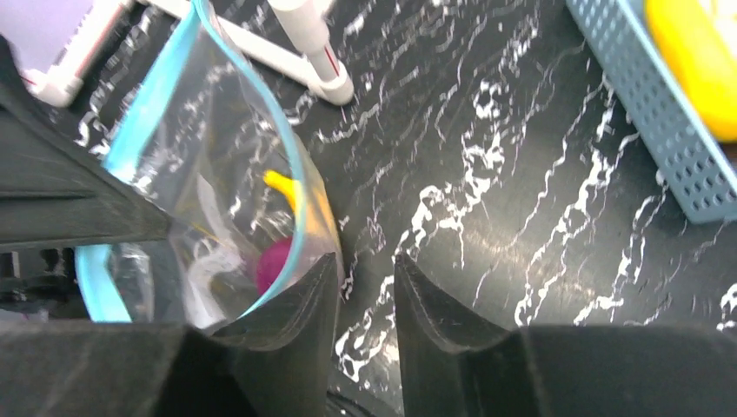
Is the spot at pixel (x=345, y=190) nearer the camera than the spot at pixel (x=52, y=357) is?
No.
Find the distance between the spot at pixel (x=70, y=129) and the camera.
Somewhere near 520 millimetres.
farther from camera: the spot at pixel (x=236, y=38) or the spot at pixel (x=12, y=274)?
The spot at pixel (x=236, y=38) sits farther back.
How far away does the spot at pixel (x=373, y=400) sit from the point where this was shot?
Roughly 380 millimetres.
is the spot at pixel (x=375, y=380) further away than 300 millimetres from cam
Yes.
